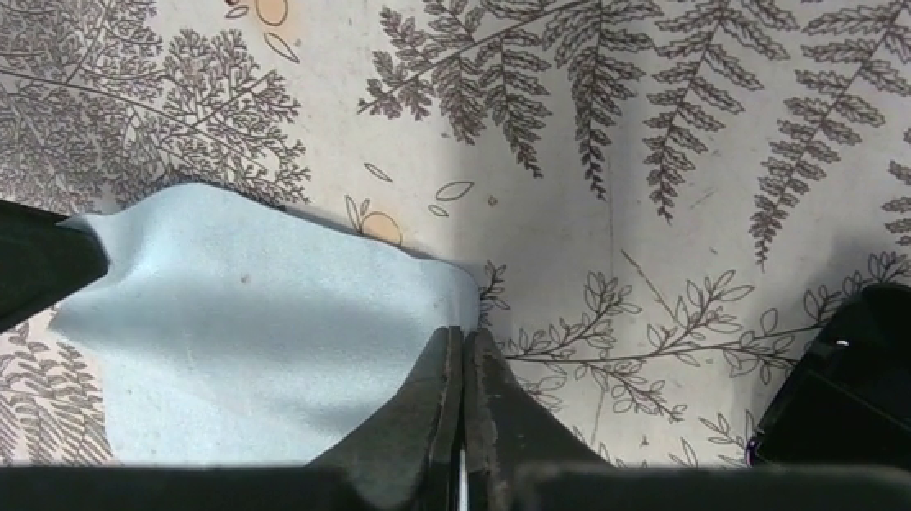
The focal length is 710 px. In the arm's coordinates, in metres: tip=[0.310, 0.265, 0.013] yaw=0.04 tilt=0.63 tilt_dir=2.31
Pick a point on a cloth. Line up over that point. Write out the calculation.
Cloth: at (256, 318)
Where the gripper would land: (480, 324)
Gap right in the picture ~ -0.058 m
Gap up in the picture ~ -0.009 m
Picture right, in the arm's axes = (cos(yaw), sin(yaw)) = (cos(0.04), sin(0.04)) = (0.999, 0.040)
Picture up, in the arm's axes = (-sin(yaw), cos(yaw)) = (-0.040, 0.999)
Move = gap right * picture right + gap up * picture up = -0.058 * (0.999, 0.040) + (-0.009) * (-0.040, 0.999) = (-0.058, -0.011) m
New position = tip + move = (0.310, 0.265) + (-0.058, -0.011) = (0.252, 0.254) m
Length of the move = sqrt((-0.058)**2 + (-0.011)**2) = 0.059 m
Lined up already (within 0.02 m)? 0.059 >= 0.02, so no
